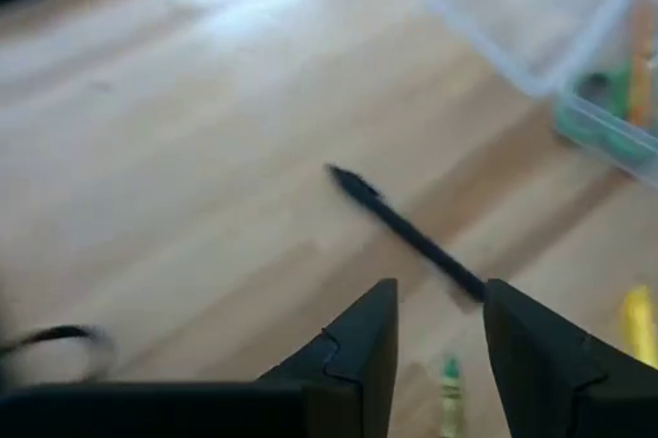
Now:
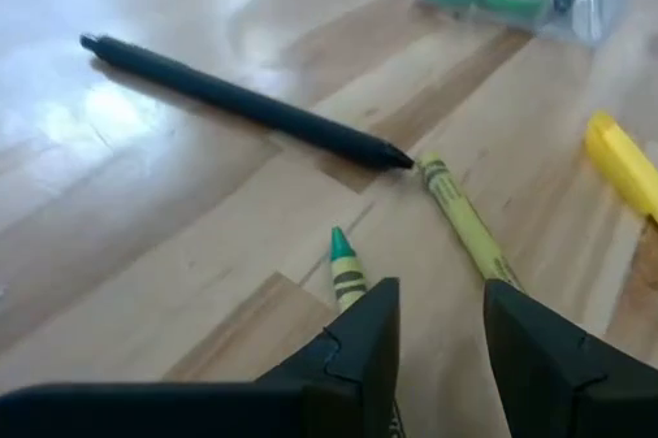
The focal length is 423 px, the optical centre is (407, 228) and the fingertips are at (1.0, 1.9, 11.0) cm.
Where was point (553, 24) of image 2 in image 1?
[653, 171]
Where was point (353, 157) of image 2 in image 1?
[466, 286]
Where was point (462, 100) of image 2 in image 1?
[551, 245]
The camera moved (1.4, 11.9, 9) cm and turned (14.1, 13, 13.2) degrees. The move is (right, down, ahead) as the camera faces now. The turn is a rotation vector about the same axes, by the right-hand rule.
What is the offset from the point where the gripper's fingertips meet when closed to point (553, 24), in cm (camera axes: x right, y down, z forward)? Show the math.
In image 1: (653, 171)
Lens distortion: small
Without the rotation = (653, 171) rotated by (-14.1, -13, -13.2) degrees = (530, 237)
Shift in y = 237 - 24 = 213 px
Pixels from centre = 237 - 228 = 9 px
Depth = (focal length × move down - pixels from centre × move ahead) / shift = (423 × 11.9 - 9 × 9) / 213 = (5033.7 - 81) / 213 = 4952.7 / 213 = 23.3 cm
Right of the camera ≈ 8.1 cm
Down from the camera ≈ -11.4 cm
Offset = (right, down, depth) - fingertips = (8.1, -11.4, 23.3) - (1.0, 1.9, 11.0) = (7.1, -13.3, 12.3) cm
Between the fingers? no
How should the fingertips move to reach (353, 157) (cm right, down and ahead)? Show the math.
In image 1: (466, 286)
Lens distortion: small
Without the rotation = (466, 286) rotated by (-14.1, -13, -13.2) degrees = (395, 391)
Shift in y = 391 - 157 = 234 px
Pixels from centre = 391 - 228 = 163 px
Depth = (focal length × move down - pixels from centre × move ahead) / shift = (423 × 11.9 - 163 × 9) / 234 = (5033.7 - 1467) / 234 = 3566.7 / 234 = 15.2 cm
Right of the camera = (x - centre x) × depth / focal length = (353 - 407) × 15.2 / 423 = -1.9 cm
Down from the camera = (y - centre y) × depth / focal length = (157 - 228) × 15.2 / 423 = -2.6 cm
Offset = (right, down, depth) - fingertips = (-1.9, -2.6, 15.2) - (1.0, 1.9, 11.0) = (-2.9, -4.5, 4.2) cm
Between the fingers? no
